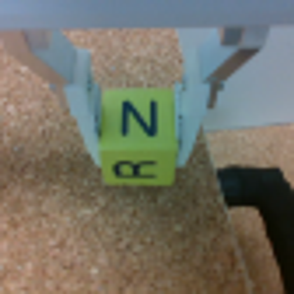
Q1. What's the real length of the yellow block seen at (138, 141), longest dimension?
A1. 5.0cm.

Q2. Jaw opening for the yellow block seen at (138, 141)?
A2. 3.3cm.

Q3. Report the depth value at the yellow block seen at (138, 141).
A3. 17.4cm.

